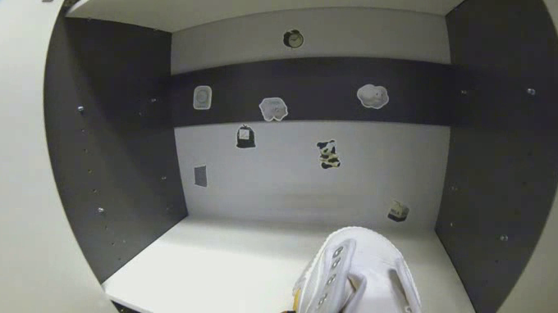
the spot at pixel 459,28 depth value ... 270 mm
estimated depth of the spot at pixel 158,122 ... 450 mm
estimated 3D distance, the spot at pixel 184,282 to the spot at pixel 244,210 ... 219 mm
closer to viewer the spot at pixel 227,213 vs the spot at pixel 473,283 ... the spot at pixel 473,283
